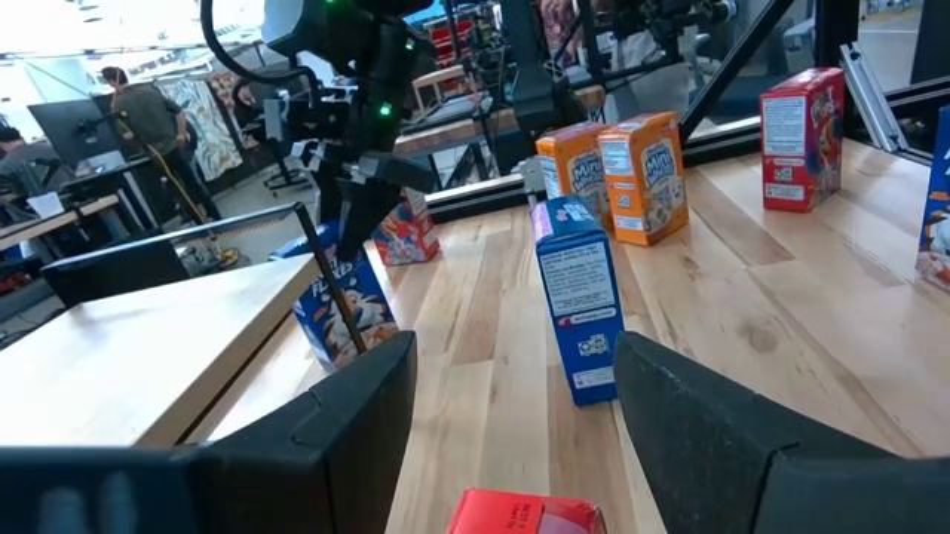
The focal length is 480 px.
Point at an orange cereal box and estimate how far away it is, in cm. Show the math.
Position in the image: (641, 153)
Opposite edges: (636, 118), (651, 243)
Apparent span = sqrt((651 - 636)^2 + (243 - 118)^2) = 126 px
Actual span: about 12.8 cm
Distance = focal length * actual span / apparent span = 480 * 12.8 / 126 = 48.8 cm
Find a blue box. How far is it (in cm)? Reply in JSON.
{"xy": [572, 245], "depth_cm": 27.4}
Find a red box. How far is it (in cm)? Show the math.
Position in the image: (803, 104)
Opposite edges: (802, 73), (802, 211)
Apparent span = 211 - 73 = 138 px
Actual span: about 13.3 cm
Distance = focal length * actual span / apparent span = 480 * 13.3 / 138 = 46.3 cm
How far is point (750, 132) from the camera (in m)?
0.69
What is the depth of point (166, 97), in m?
3.58
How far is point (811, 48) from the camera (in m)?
0.64
